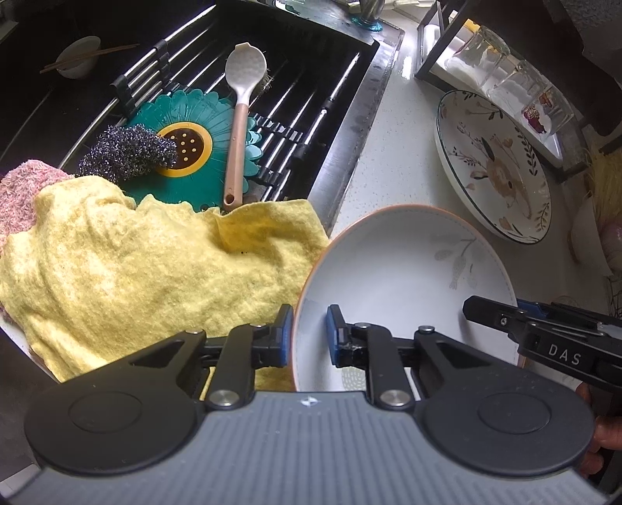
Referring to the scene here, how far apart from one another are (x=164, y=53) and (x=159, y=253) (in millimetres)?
261

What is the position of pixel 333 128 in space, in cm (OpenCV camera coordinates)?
(2.1, -10.4, 24.9)

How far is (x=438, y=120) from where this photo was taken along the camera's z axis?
0.763 ft

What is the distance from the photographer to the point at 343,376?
166mm

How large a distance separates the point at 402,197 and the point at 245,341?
18.9 centimetres

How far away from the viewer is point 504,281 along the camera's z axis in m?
0.20

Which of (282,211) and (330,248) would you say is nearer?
(330,248)

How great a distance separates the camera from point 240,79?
30.2 cm

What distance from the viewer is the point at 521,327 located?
0.14 metres

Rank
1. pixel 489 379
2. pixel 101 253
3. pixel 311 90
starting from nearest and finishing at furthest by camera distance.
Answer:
1. pixel 489 379
2. pixel 101 253
3. pixel 311 90

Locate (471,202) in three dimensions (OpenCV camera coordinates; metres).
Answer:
(0.133, -0.035, 0.214)

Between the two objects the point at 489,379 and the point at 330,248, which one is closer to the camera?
the point at 489,379

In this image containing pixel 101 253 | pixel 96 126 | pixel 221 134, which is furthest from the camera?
pixel 221 134

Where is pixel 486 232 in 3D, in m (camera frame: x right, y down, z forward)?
(0.173, -0.011, 0.250)

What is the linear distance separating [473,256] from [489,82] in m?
0.30

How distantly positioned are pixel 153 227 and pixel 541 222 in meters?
0.37

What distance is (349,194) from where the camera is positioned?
0.22 m

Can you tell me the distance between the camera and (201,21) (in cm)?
28.3

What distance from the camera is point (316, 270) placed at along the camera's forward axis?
0.16 m

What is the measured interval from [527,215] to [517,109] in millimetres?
190

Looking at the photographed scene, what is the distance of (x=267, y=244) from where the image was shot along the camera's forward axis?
0.20m

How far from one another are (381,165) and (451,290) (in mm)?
119

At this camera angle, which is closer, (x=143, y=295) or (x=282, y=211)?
(x=143, y=295)
